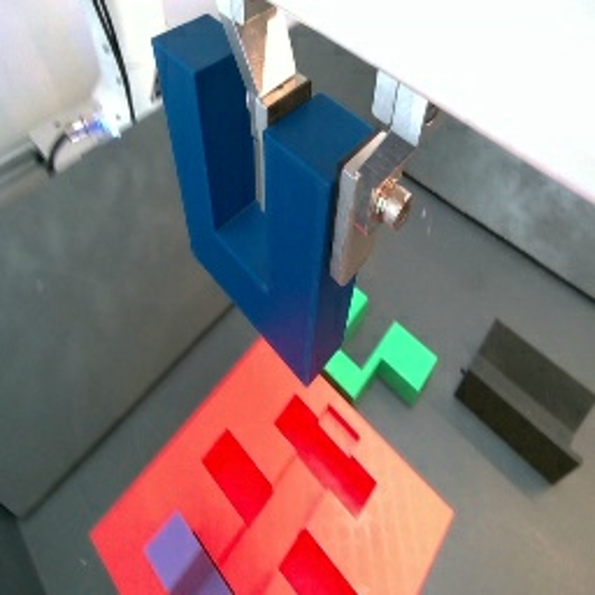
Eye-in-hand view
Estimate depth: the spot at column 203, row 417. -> roughly 36.7 centimeters
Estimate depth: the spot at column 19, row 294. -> roughly 35.8 centimeters
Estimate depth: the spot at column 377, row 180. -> roughly 11.4 centimeters
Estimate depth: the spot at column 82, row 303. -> roughly 39.2 centimeters
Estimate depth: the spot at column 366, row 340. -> roughly 47.7 centimeters
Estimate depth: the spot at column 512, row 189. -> roughly 55.1 centimeters
